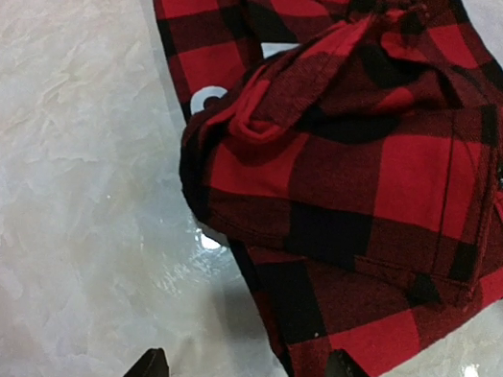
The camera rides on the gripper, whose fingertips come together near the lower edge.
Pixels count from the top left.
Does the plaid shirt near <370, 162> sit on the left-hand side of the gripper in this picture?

nope

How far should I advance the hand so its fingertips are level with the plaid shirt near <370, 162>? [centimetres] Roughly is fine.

approximately 6 cm

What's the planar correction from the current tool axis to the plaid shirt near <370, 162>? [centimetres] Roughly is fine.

5 cm right and 5 cm up

